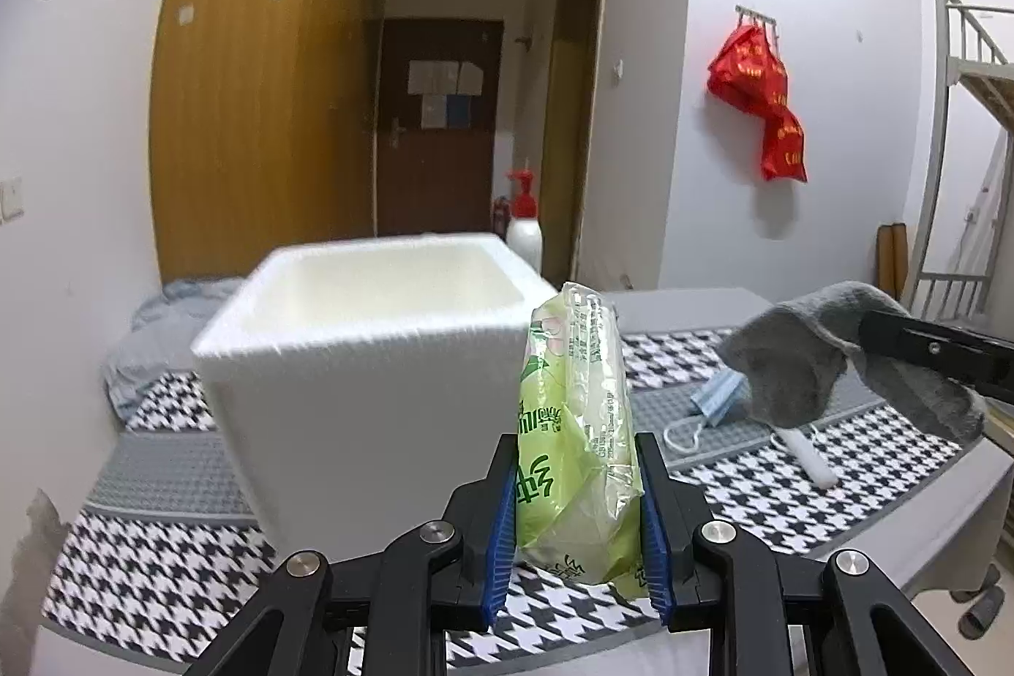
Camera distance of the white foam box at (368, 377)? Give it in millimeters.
Around 169 millimeters

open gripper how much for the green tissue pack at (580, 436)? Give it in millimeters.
Around 28 millimeters

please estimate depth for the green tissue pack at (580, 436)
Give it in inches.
Around 4.0 inches

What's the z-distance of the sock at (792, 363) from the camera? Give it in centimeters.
Around 19.2 centimeters

